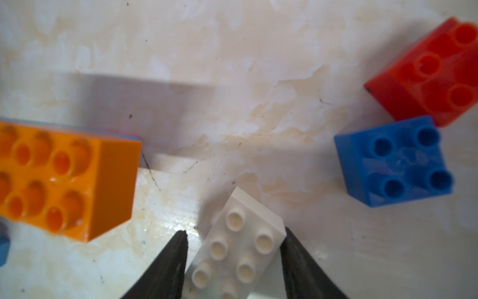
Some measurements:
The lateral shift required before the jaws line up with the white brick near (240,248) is 0.003 m right.
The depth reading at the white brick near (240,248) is 0.082 m.
